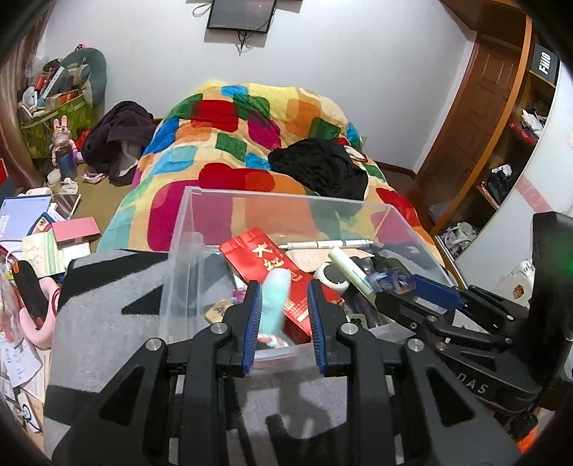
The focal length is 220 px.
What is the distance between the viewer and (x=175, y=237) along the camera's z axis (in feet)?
0.477

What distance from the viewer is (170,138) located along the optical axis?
1.807ft

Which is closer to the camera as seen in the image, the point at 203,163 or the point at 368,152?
the point at 203,163

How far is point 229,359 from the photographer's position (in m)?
0.066

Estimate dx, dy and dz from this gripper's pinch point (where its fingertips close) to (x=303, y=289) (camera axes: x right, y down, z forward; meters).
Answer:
(0.015, 0.018, 0.066)

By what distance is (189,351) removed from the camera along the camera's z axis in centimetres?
6.3

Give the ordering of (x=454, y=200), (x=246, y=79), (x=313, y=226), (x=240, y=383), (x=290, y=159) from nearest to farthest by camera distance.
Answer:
(x=240, y=383) < (x=313, y=226) < (x=290, y=159) < (x=454, y=200) < (x=246, y=79)

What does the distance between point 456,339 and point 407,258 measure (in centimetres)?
16.8

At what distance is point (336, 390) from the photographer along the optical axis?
0.494 ft

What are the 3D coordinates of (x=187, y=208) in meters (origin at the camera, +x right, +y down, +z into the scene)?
(-0.086, -0.020, 0.175)

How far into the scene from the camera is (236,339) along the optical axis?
7.5cm

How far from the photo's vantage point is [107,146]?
1.809ft

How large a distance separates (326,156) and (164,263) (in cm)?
59.6

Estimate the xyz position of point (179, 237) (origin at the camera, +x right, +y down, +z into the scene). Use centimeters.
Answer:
(-7.8, 0.5, 14.6)

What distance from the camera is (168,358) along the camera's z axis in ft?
0.204

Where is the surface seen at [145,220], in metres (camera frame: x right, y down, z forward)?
(-0.243, -0.018, 0.322)

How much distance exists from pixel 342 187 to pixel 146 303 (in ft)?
1.990

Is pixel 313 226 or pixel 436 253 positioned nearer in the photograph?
pixel 313 226

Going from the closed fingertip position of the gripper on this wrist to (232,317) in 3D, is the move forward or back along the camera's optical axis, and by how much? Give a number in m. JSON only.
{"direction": "back", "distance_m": 0.043}

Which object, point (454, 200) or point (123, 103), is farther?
point (454, 200)

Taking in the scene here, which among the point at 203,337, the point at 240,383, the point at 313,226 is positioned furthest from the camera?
the point at 313,226

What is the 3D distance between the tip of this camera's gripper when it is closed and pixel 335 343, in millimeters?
61

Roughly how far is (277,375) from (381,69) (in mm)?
2013

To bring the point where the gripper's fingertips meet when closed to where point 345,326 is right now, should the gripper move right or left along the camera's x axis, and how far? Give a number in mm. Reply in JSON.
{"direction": "right", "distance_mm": 23}

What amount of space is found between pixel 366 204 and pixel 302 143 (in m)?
0.517

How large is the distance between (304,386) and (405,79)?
2.182 metres

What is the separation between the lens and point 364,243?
0.964 feet
